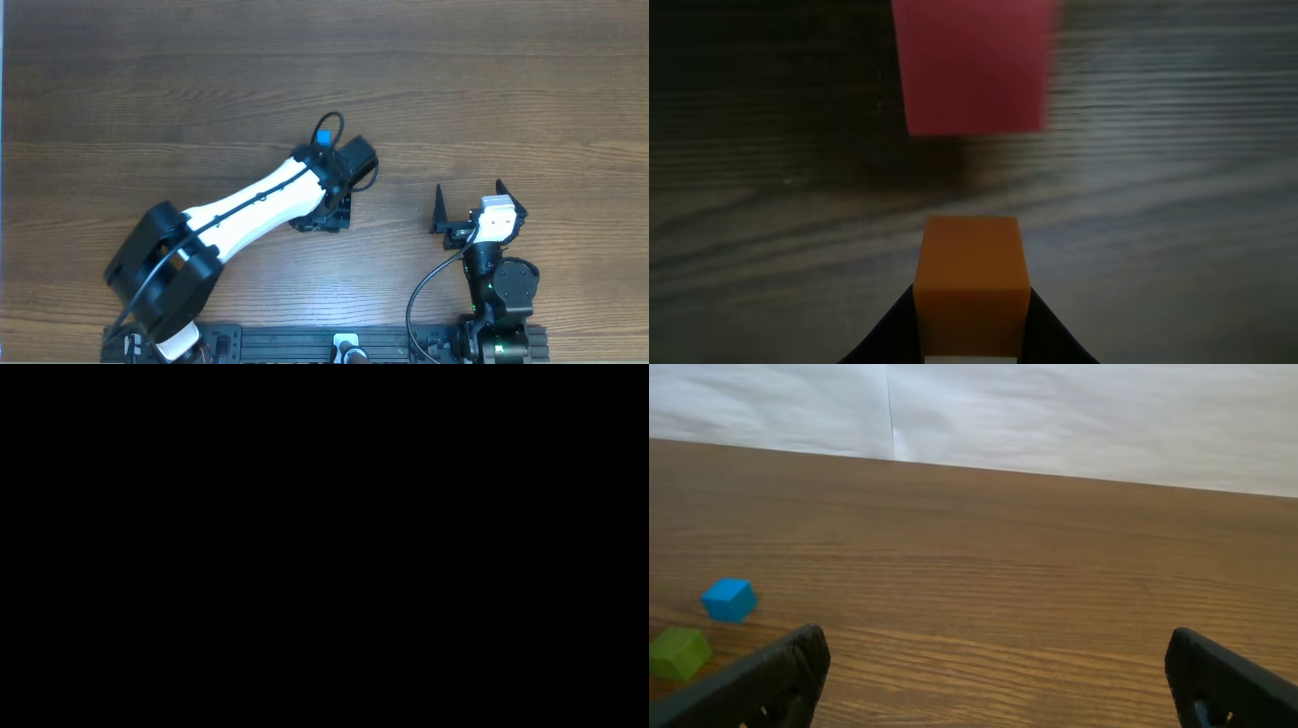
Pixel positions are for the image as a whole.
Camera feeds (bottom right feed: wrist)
- the blue cube at (728, 598) left or right of hand: Left
- up-down alignment to the green cube at (679, 653), tool frame: Down 120 millimetres
- the green cube at (679, 653) side relative to gripper (left/right): Left
- forward distance from the fingertips along the gripper's axis to the blue cube at (728, 598): 162 millimetres
